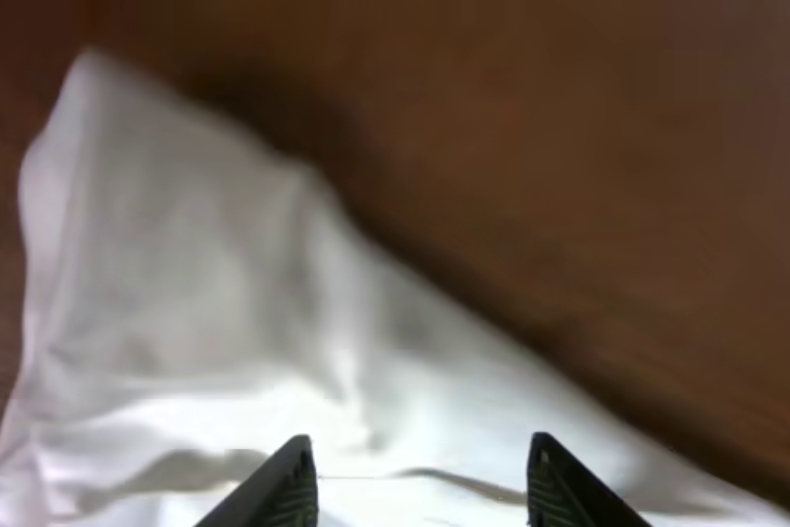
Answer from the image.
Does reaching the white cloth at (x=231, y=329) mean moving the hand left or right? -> Left.
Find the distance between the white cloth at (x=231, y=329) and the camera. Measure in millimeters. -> 126 millimeters.
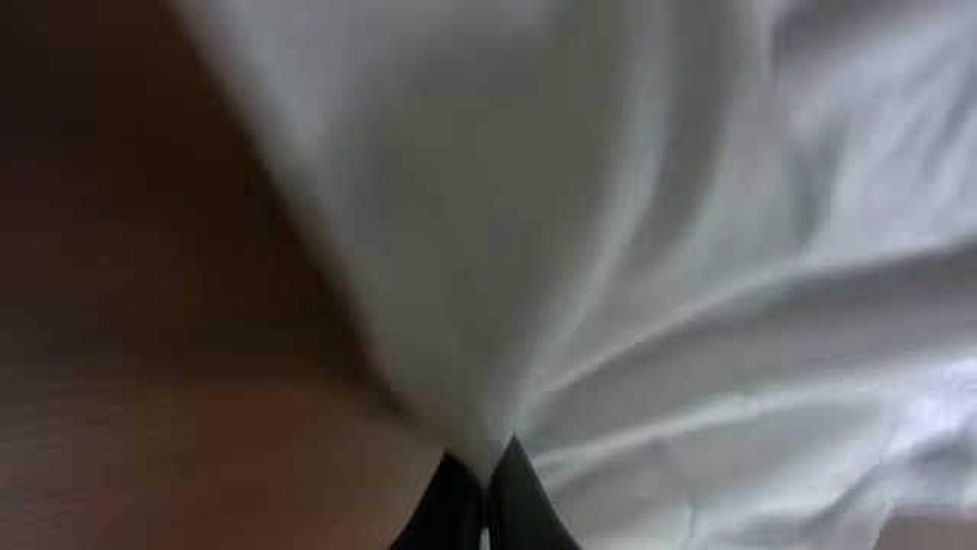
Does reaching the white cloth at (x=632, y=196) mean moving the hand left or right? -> Right.
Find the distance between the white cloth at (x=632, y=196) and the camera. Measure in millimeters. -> 130 millimeters.
